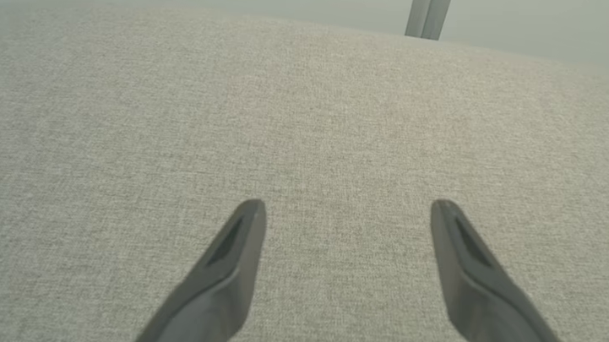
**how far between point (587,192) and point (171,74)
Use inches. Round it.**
12in

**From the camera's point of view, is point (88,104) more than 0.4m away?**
No

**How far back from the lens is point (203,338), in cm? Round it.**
7cm

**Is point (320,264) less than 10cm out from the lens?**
No

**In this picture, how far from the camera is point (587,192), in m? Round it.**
0.24m

